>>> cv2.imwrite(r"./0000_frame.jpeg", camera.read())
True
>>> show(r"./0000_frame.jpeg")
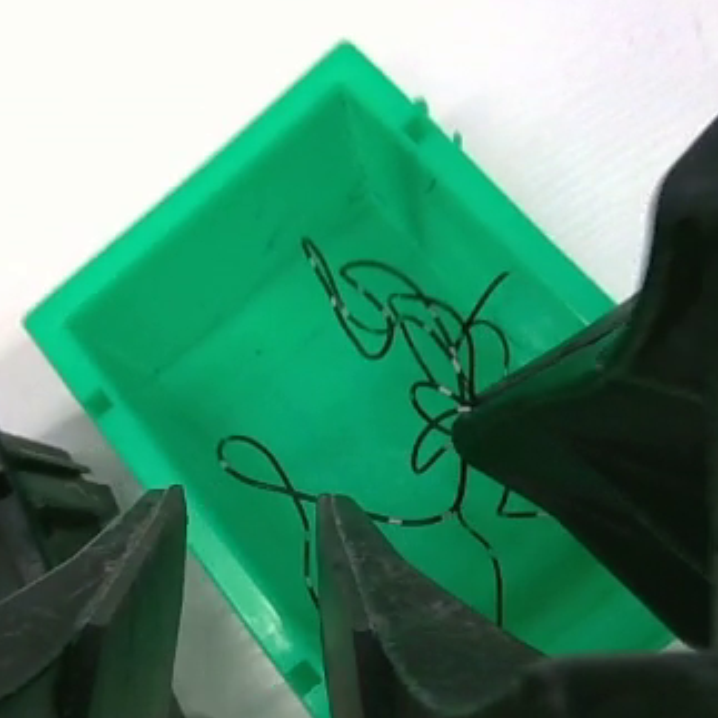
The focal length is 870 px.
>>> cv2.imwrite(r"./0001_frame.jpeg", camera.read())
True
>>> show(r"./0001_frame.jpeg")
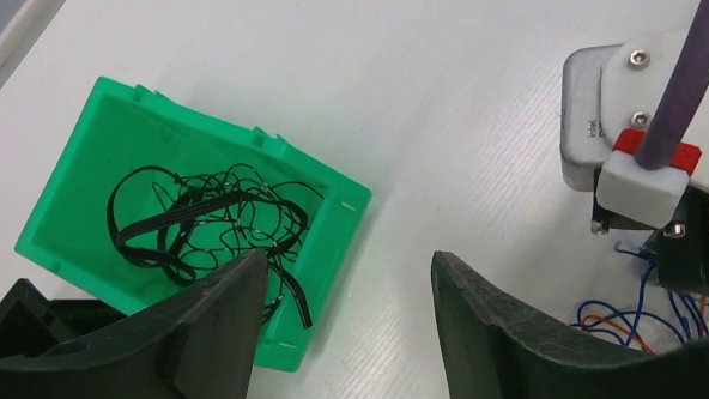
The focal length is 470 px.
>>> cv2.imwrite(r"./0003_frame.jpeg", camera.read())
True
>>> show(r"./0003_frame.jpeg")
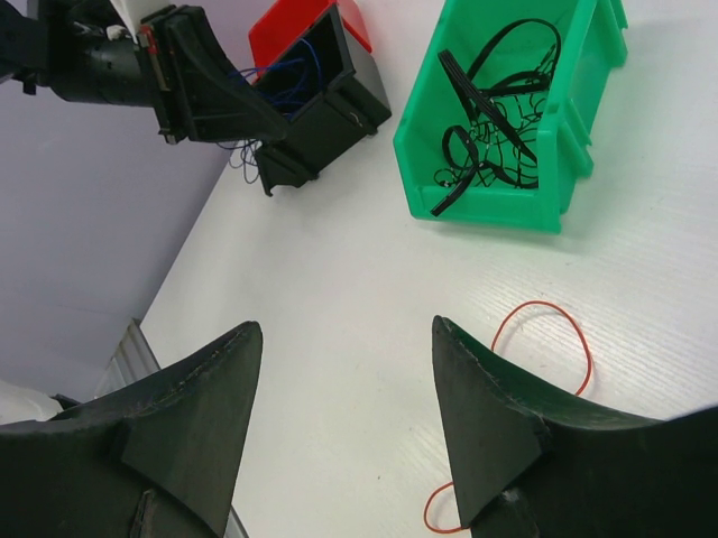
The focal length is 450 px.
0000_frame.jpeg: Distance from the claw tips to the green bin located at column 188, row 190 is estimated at 12.0 cm.
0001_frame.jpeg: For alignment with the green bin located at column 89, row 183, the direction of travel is left.
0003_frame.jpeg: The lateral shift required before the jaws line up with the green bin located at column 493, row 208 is 9.7 cm to the right.
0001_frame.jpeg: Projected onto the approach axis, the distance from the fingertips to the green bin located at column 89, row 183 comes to 11.8 cm.
